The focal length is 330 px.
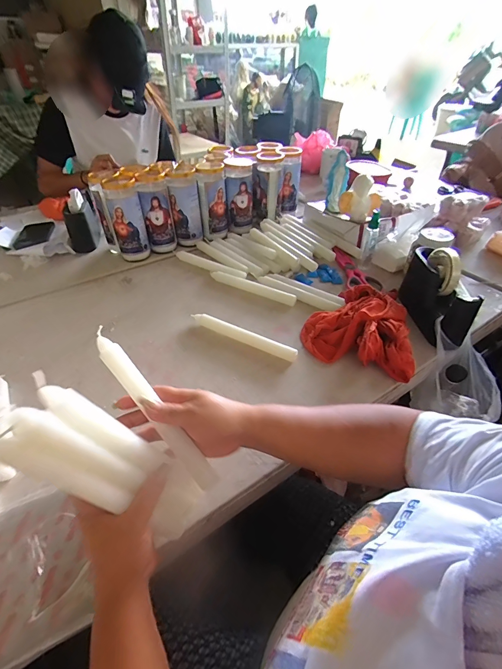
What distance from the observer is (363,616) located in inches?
8.14

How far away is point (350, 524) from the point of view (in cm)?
31.0

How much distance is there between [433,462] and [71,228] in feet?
3.051

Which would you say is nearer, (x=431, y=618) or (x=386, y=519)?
(x=431, y=618)

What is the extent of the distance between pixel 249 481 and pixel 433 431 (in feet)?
0.728

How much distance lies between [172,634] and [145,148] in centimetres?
156.8

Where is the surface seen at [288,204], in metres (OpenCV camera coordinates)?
(0.118, -0.403, 1.027)

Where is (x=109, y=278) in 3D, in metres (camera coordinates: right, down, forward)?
(-0.344, -0.136, 0.802)

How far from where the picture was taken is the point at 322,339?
583 mm

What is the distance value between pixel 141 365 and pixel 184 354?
0.074 meters

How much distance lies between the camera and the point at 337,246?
0.841 metres

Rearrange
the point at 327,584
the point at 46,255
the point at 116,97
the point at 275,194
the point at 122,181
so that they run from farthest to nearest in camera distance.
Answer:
the point at 116,97
the point at 275,194
the point at 46,255
the point at 122,181
the point at 327,584

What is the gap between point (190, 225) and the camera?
87.1 centimetres

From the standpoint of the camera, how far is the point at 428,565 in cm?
20.4

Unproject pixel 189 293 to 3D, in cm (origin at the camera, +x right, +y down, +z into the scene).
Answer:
(-13.2, -8.8, 71.4)

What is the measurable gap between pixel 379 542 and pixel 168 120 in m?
1.614

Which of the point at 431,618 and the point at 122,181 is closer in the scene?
the point at 431,618

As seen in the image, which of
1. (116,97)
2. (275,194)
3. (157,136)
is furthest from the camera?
(157,136)

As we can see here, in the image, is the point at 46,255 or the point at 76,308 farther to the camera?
the point at 46,255

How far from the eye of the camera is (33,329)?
2.114ft

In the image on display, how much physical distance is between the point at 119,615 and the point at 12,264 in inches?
32.87

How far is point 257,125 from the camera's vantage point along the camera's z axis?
7.000 feet

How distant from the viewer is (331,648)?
208 mm
